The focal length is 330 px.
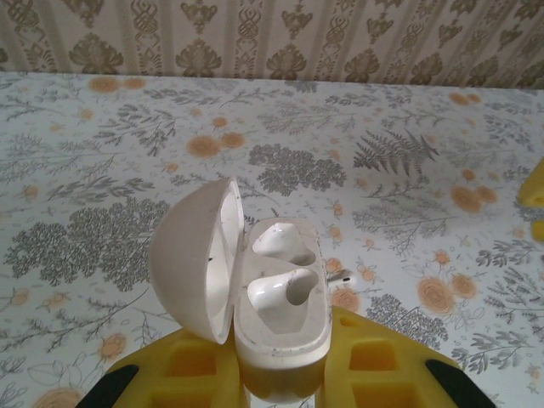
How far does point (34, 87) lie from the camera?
17.30 inches

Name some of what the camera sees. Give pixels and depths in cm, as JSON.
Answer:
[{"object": "charging case", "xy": [294, 336], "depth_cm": 6.2}]

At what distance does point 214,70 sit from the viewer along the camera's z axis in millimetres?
523

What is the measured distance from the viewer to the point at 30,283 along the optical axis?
292 mm

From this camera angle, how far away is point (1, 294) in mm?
283

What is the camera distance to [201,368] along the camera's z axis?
0.232 ft

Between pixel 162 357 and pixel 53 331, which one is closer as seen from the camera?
pixel 162 357

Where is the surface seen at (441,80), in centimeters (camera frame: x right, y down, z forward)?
(33.3, -24.8, 65.5)

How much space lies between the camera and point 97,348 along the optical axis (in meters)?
0.271

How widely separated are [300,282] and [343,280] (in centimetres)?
28.8

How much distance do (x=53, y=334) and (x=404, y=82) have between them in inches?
26.04

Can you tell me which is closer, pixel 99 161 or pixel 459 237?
pixel 99 161

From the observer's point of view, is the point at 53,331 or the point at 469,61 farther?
the point at 469,61

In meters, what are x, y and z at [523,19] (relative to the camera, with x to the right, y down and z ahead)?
(0.446, -0.331, 0.590)

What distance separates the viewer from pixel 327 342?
0.064m

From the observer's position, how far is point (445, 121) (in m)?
0.571

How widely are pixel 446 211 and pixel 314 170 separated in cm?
18.6

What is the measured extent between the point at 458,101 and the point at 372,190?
336mm
